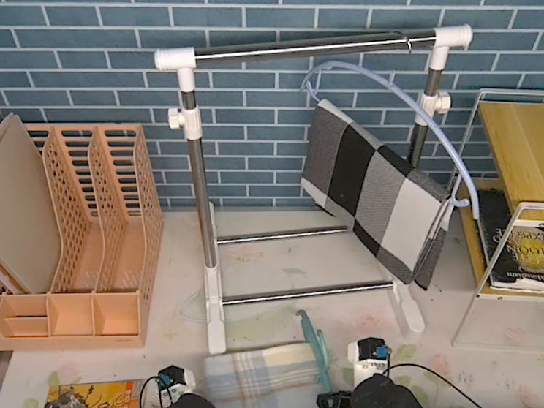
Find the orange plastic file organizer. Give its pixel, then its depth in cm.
(107, 246), 105.6 cm
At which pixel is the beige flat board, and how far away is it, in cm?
(12, 215), 101.8 cm
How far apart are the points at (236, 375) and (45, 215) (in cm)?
48.4
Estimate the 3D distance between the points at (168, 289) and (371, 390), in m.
0.561
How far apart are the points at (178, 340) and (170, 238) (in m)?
0.270
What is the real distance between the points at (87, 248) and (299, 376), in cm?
55.3
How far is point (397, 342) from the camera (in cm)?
102.2
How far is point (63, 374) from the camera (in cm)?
97.4
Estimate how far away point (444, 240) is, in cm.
89.5
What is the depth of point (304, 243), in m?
1.169
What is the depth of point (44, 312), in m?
0.963
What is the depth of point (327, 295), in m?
1.060
